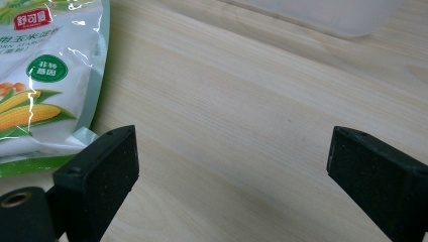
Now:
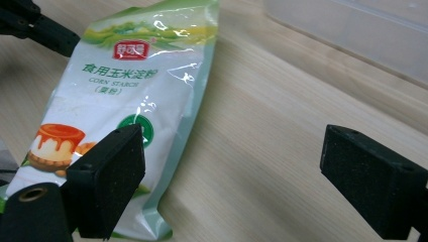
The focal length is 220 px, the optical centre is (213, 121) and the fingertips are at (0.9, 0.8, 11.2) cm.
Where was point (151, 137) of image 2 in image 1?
[66, 72]
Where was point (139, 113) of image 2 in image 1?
[52, 54]
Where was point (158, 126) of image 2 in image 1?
[72, 64]
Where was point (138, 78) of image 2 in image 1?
[44, 36]
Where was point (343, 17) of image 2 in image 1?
out of view
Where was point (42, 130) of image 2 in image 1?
out of view
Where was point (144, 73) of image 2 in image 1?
[50, 31]
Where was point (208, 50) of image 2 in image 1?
[105, 2]
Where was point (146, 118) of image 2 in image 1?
[58, 57]
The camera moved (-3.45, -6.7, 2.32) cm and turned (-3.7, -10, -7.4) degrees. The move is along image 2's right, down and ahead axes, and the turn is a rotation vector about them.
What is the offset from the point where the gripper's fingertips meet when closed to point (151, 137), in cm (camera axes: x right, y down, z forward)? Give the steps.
Match in image 1: (66, 72)
Lens distortion: small
Without the rotation = (66, 72) rotated by (3.7, 10, 7.4) degrees = (122, 47)
Disparity in y = 47 - 137 = -90 px
Pixels from centre = 47 - 121 = -74 px
Depth = (focal length * move down - pixels from centre * move ahead) / disparity = (220 * (-6.7) - (-74) * 2.32) / (-90) = (-1474 - (-171.68)) / (-90) = -1302.32 / (-90) = 14.5 cm
Right of the camera = (x - centre x) * depth / focal length = (151 - 213) * 14.5 / 220 = -4.1 cm
Down from the camera = (y - centre y) * depth / focal length = (137 - 121) * 14.5 / 220 = 1.1 cm
From the fingertips = (right, down, depth) - fingertips = (-4.1, 1.1, 14.5) - (0.9, 0.8, 11.2) = (-5.0, 0.3, 3.3) cm
If I closed now, would that point be between the fingertips? no
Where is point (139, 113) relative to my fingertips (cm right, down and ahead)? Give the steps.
Match in image 1: (52, 54)
Lens distortion: small
Without the rotation = (52, 54) rotated by (3.7, 10, 7.4) degrees = (111, 29)
Disparity in y = 29 - 113 = -84 px
Pixels from centre = 29 - 121 = -92 px
Depth = (focal length * move down - pixels from centre * move ahead) / disparity = (220 * (-6.7) - (-92) * 2.32) / (-84) = (-1474 - (-213.44)) / (-84) = -1260.56 / (-84) = 15.0 cm
Right of the camera = (x - centre x) * depth / focal length = (139 - 213) * 15.0 / 220 = -5.0 cm
Down from the camera = (y - centre y) * depth / focal length = (113 - 121) * 15.0 / 220 = -0.5 cm
From the fingertips = (right, down, depth) - fingertips = (-5.0, -0.5, 15.0) - (0.9, 0.8, 11.2) = (-5.9, -1.3, 3.8) cm
If I closed now, would that point be between the fingertips? no
